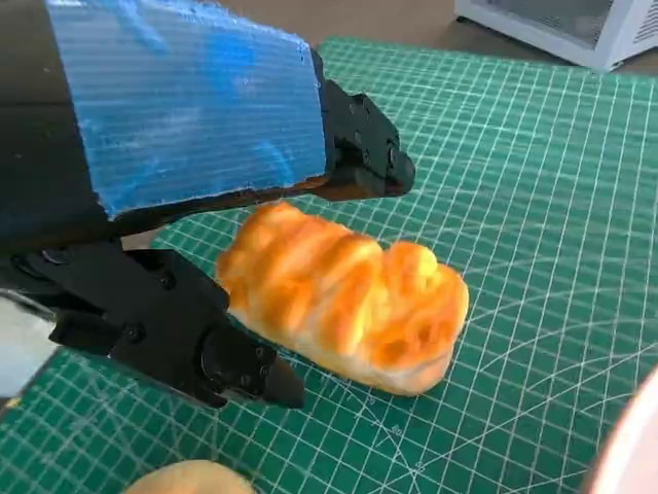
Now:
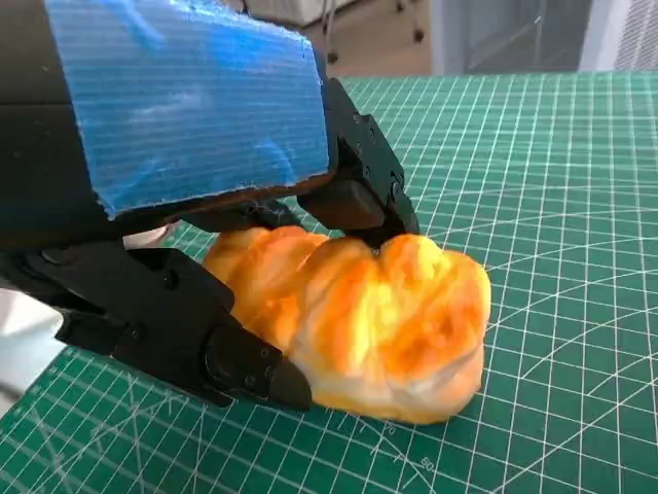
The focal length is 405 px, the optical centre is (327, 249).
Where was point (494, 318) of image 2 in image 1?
[466, 317]
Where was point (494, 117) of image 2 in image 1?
[501, 111]
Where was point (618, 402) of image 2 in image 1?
[549, 398]
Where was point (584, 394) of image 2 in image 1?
[525, 388]
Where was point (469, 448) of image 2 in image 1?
[430, 421]
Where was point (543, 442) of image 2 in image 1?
[486, 422]
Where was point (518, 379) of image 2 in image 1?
[477, 371]
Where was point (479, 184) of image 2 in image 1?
[475, 184]
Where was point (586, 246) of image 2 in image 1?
[556, 259]
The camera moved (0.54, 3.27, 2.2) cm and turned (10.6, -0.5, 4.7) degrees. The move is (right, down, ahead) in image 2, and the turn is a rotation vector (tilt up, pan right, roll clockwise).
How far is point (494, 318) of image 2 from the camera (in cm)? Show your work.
Match in image 1: (466, 317)
Lens distortion: small
Without the rotation = (466, 317) rotated by (-10.6, 0.5, -4.7) degrees = (485, 385)
Shift in y = 385 − 318 = 67 px
Pixels from centre = 385 − 249 = 136 px
Depth = (focal length × move down − pixels from centre × move ahead) / shift = (405 × 3.27 − 136 × 2.2) / 67 = (1324.35 − 299.2) / 67 = 1025.15 / 67 = 15.3 cm
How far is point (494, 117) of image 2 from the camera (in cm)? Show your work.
Match in image 1: (501, 111)
Lens distortion: small
Without the rotation = (501, 111) rotated by (-10.6, 0.5, -4.7) degrees = (489, 177)
Shift in y = 177 − 117 = 60 px
Pixels from centre = 177 − 249 = -72 px
Depth = (focal length × move down − pixels from centre × move ahead) / shift = (405 × 3.27 − (-72) × 2.2) / 60 = (1324.35 − (-158.4)) / 60 = 1482.75 / 60 = 24.7 cm
